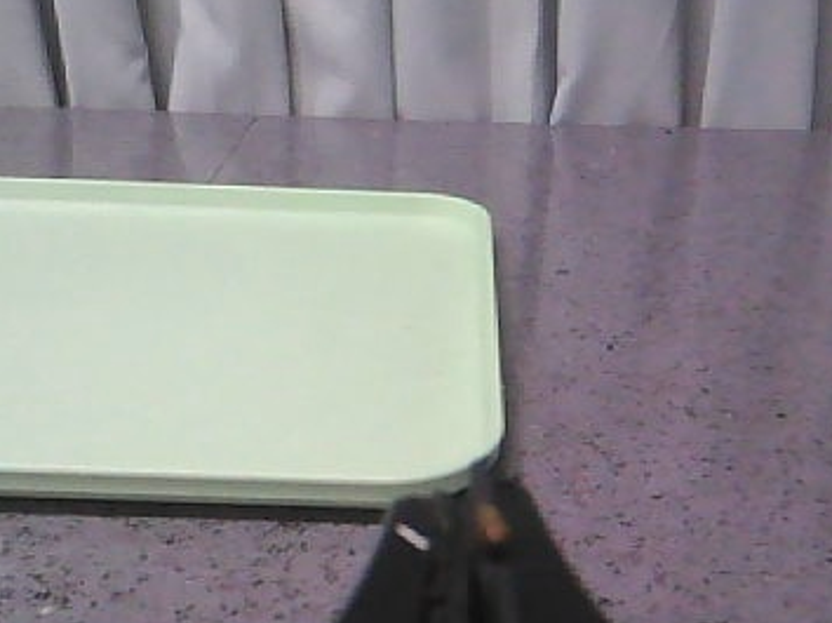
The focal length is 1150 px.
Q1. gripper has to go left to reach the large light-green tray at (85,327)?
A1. yes

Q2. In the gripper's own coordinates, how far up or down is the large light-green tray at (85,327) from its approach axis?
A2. down by 98 mm

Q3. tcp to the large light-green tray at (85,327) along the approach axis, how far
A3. approximately 287 mm

